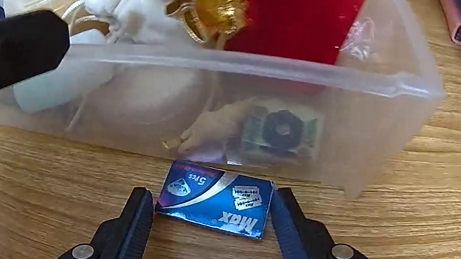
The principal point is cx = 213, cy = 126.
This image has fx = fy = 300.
Give the 3D coordinates of the small blue razor-blade packet relative to the camera origin, in millimeters, with the axis convention x right, y down, z forward.
Answer: [2, 35, 121]
